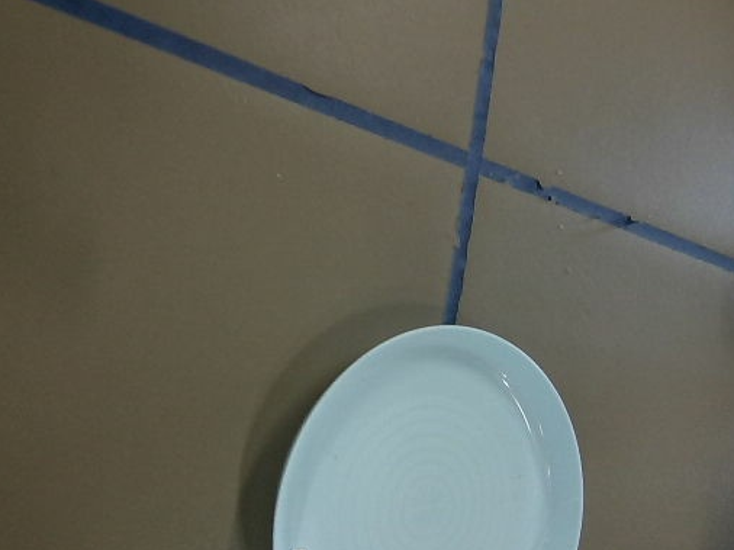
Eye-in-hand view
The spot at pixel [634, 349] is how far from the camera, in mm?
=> 432 mm
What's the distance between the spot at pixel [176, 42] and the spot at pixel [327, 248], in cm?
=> 11 cm
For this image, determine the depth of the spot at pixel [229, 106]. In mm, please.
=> 305 mm
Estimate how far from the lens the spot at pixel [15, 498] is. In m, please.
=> 0.25 m
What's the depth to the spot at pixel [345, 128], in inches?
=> 13 in
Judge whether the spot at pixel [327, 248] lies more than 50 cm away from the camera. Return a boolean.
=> false
